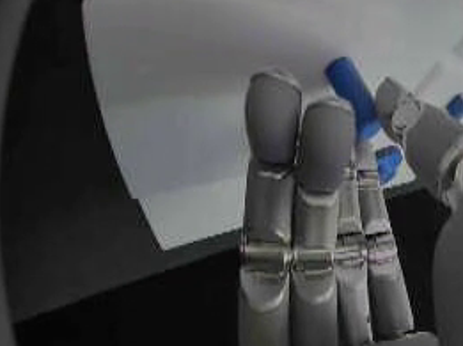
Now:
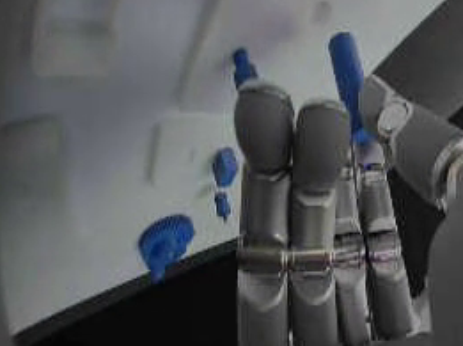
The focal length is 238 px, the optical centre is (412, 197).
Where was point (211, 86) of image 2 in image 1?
out of view
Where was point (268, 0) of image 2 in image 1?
out of view
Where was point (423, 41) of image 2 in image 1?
out of view
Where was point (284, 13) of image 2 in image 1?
out of view
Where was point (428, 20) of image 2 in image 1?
out of view
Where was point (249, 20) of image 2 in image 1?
out of view
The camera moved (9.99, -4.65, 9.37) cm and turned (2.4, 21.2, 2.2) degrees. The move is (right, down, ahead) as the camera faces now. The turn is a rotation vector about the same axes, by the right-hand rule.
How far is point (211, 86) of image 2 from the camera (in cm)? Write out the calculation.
Same point in image 1: out of view, so can't triangulate
Depth ≈ 10.4 cm
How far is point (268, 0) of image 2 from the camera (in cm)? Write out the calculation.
Same point in image 1: out of view, so can't triangulate
Depth ≈ 9.4 cm
